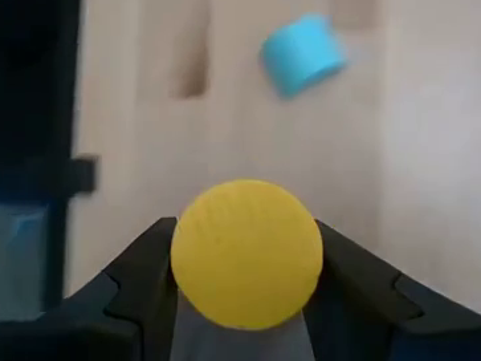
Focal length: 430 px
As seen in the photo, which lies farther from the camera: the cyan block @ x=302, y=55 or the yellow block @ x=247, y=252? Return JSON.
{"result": "cyan block"}
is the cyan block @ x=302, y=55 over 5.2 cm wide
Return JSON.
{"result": false}
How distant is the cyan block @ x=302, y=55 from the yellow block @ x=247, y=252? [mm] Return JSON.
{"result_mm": 156}
